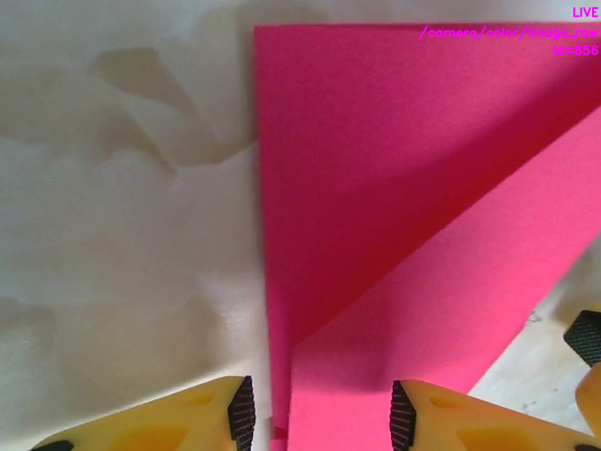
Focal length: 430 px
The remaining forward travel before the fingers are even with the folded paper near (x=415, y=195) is 2.5 centimetres.
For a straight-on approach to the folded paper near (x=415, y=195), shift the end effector 2.1 centimetres right and 3.8 centimetres up.
